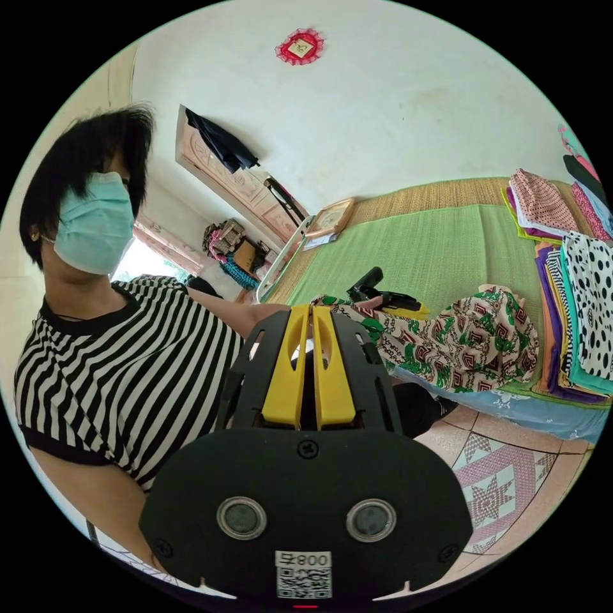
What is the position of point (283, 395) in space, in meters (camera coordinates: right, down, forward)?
(-0.010, 0.033, 0.066)

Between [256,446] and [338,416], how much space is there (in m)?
0.031

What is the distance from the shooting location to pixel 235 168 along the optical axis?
1500 millimetres

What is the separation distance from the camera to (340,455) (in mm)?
43

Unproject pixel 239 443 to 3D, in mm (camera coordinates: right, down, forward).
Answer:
(-21, 41, 44)

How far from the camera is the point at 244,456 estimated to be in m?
0.041

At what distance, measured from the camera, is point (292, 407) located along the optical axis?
0.204ft

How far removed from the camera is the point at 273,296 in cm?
118.5

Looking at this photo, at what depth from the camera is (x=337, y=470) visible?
3.9 centimetres

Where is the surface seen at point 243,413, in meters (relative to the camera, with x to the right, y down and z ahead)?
(-0.024, 0.038, 0.059)

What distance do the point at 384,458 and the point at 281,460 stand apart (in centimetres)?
3.1

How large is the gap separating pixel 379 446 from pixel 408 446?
10mm

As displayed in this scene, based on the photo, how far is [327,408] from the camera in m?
0.062

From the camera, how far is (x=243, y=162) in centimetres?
141.1

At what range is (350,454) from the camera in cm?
4.3
